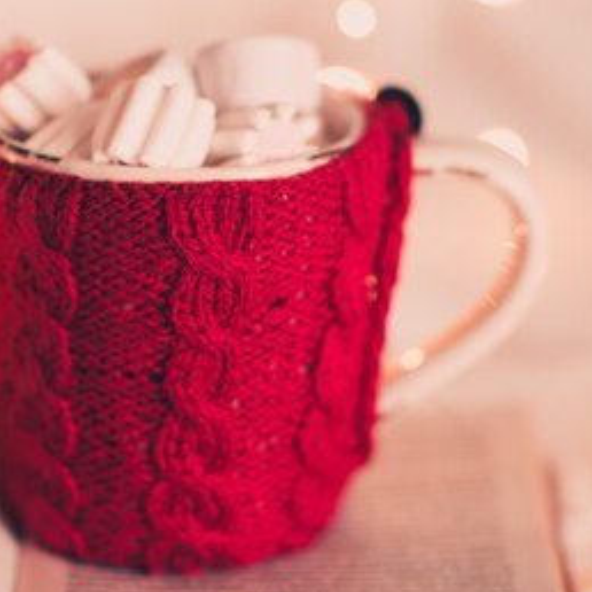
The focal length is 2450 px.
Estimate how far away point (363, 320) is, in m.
0.52
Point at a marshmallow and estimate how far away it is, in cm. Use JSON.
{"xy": [260, 72], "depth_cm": 50.7}
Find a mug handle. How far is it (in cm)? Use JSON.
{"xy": [501, 290], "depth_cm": 53.4}
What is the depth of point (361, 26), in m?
0.62
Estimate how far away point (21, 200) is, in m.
0.50
